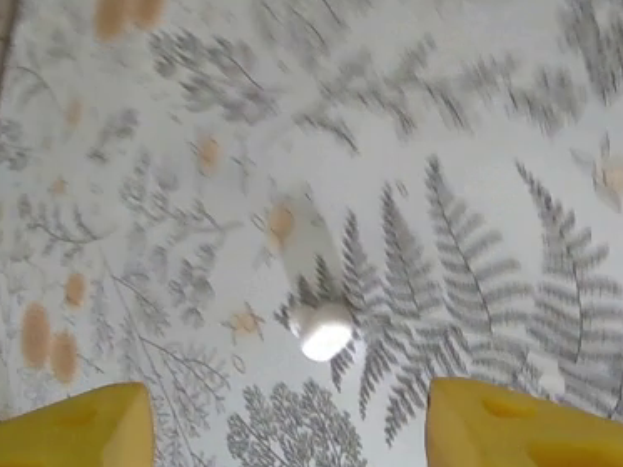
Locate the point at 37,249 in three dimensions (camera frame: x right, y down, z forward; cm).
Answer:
(-17.2, 1.0, 40.5)

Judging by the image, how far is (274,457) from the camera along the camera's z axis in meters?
0.25

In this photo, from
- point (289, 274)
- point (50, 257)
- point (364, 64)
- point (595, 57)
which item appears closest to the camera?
point (595, 57)

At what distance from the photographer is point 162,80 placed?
322 mm

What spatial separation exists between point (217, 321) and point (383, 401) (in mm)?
89

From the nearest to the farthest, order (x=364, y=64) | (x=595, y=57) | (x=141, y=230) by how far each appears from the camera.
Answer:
(x=595, y=57) → (x=364, y=64) → (x=141, y=230)

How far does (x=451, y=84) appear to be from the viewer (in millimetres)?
208

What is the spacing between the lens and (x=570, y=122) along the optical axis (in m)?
0.18

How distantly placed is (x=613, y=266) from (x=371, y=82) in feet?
0.33

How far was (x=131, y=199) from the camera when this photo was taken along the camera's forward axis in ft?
1.10

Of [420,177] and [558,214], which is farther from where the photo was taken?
[420,177]

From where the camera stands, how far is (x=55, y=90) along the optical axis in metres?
0.41

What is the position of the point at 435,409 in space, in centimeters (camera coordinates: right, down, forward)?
(1.7, 2.4, 9.2)

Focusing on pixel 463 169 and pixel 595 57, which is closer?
pixel 595 57

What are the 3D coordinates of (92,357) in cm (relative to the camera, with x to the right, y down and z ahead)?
(-11.7, 6.6, 35.0)

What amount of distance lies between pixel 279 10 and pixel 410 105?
8.3 cm

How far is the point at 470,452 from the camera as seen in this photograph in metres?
0.08

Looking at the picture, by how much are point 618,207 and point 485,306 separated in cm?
4.7

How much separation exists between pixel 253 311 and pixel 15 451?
193mm

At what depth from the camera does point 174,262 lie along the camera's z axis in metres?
0.30

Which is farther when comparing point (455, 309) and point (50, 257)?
point (50, 257)

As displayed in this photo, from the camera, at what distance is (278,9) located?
0.27 m

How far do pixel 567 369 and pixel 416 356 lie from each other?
47mm
